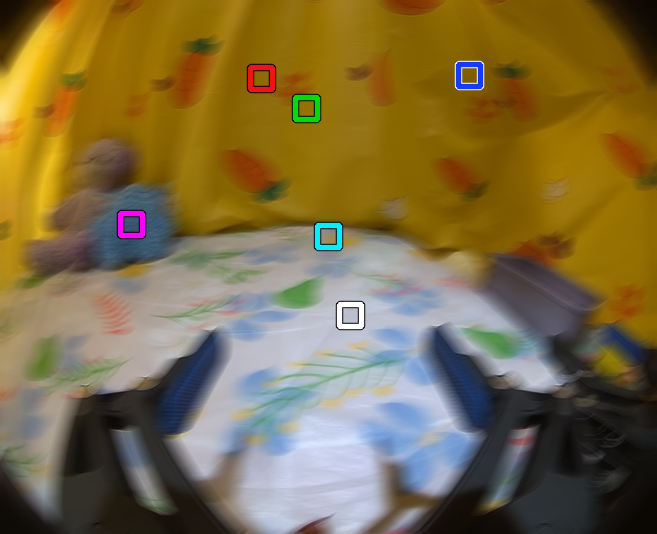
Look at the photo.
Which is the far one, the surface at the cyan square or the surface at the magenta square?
The surface at the cyan square.

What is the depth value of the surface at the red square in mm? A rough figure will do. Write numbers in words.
Four hundred fifty-three millimetres.

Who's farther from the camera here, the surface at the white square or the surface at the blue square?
The surface at the blue square.

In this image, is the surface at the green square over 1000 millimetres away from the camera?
No.

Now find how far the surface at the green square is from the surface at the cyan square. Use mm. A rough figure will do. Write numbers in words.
Two hundred ninety-six millimetres.

